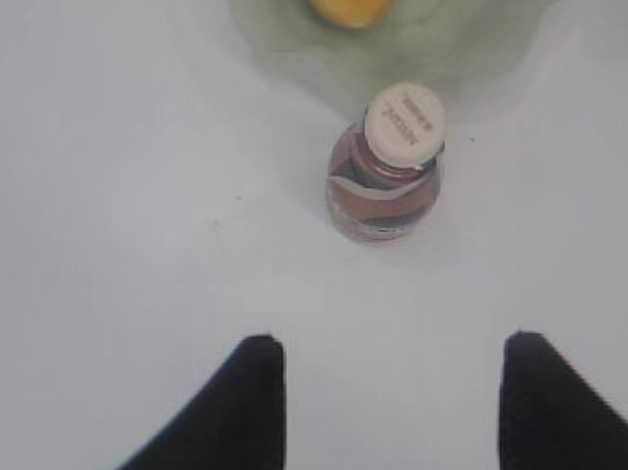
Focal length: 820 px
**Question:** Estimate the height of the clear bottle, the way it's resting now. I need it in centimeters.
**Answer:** 16.6

